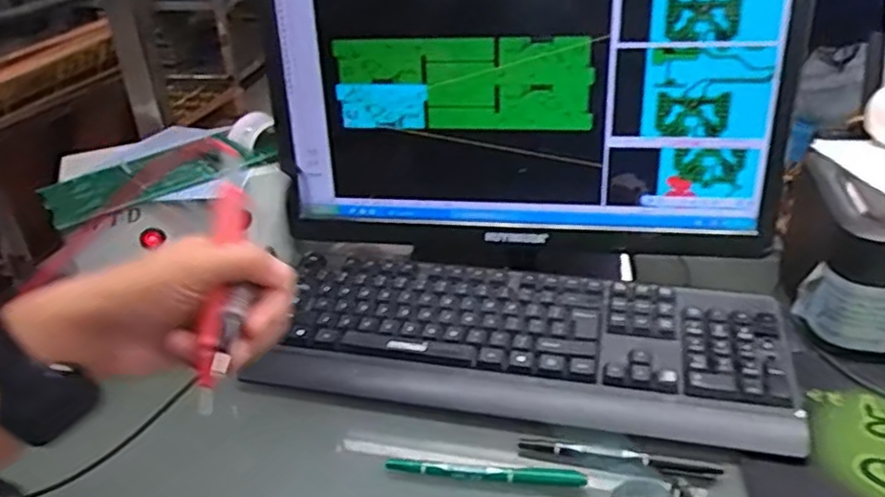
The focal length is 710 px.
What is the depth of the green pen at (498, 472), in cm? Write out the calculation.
Opposite edges: (384, 466), (587, 479)
Physical size across the line of sight ≈ 14.4 cm
Apparent size = √((587 − 384)² + (479 − 466)²) = 203 px
Depth = focal length × physical size / apparent size = 710 × 14.4 / 203 = 50.4 cm
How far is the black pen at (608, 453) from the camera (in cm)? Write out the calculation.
Opposite edges: (519, 440), (723, 474)
Physical size across the line of sight ≈ 14.8 cm
Apparent size = √((723 − 519)² + (474 − 440)²) = 207 px
Depth = focal length × physical size / apparent size = 710 × 14.8 / 207 = 50.8 cm
